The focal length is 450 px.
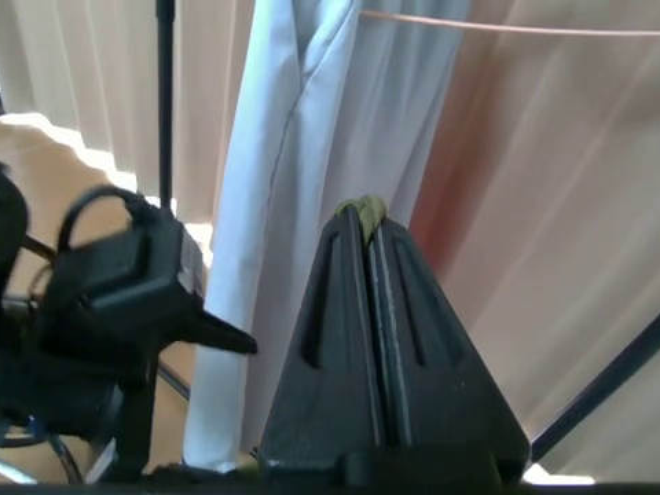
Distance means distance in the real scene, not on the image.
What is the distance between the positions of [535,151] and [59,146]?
1372mm

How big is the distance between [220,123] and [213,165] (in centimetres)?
11.9

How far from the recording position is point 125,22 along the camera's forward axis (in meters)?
0.943

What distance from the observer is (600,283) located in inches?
29.11

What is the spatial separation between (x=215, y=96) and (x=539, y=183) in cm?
64.9

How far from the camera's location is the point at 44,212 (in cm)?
120.9

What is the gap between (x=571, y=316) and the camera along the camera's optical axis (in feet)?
2.615

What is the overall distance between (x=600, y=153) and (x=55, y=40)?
121.4 centimetres

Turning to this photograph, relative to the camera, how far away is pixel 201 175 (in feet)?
3.622

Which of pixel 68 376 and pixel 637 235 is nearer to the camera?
pixel 68 376

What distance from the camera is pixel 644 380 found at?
2.616 ft

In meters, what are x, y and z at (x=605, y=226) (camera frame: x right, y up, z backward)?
(0.429, 0.033, -0.690)

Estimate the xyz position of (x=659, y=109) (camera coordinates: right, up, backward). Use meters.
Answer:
(0.430, 0.181, -0.577)

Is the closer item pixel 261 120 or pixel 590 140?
pixel 261 120

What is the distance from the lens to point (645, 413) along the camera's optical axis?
836 millimetres

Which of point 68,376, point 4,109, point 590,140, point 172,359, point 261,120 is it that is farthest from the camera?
point 4,109

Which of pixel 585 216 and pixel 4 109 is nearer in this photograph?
pixel 585 216

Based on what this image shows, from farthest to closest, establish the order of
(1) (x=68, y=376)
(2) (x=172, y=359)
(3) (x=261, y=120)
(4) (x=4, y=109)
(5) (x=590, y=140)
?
(4) (x=4, y=109)
(2) (x=172, y=359)
(5) (x=590, y=140)
(3) (x=261, y=120)
(1) (x=68, y=376)

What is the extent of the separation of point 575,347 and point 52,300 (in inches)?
33.71

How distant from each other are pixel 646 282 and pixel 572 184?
200 mm

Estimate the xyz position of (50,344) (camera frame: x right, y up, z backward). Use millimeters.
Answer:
(-154, -53, -244)

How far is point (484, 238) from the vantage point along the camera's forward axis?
2.646 feet

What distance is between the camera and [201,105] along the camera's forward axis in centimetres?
97.9
